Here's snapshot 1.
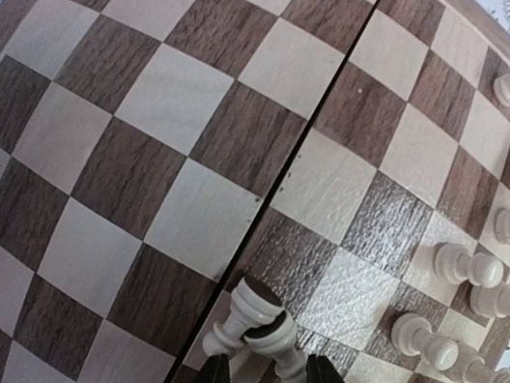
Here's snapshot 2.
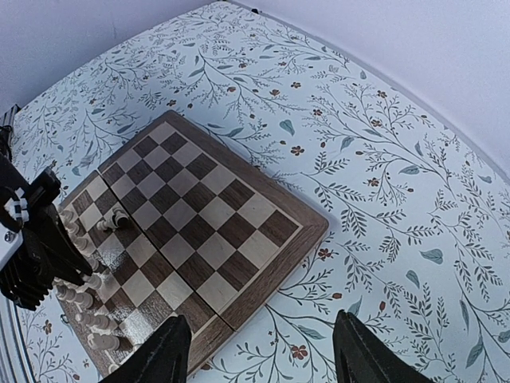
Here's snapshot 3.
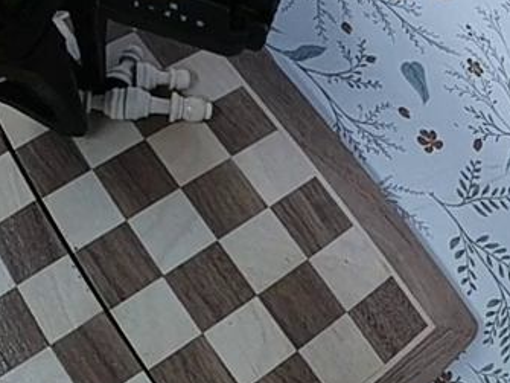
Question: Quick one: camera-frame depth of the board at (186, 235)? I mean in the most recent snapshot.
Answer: 9.1 inches

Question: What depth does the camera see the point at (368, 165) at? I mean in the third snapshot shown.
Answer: 11.5 inches

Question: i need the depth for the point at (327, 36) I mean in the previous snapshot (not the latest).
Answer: 20.0 inches

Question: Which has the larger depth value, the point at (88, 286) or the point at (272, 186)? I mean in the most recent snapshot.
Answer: The point at (272, 186)

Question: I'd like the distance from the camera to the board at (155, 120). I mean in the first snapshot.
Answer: 4.1 inches

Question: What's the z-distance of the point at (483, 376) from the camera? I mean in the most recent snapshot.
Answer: 10.1 inches

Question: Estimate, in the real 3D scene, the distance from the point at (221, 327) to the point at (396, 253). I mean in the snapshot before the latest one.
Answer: 7.9 inches

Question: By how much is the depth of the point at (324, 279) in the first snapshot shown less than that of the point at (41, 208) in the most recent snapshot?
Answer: 4.6 inches

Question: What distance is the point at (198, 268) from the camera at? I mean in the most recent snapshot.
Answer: 8.9 inches

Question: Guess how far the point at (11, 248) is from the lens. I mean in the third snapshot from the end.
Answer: 3.7 inches

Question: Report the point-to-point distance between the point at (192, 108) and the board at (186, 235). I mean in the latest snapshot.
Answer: 2.6 inches

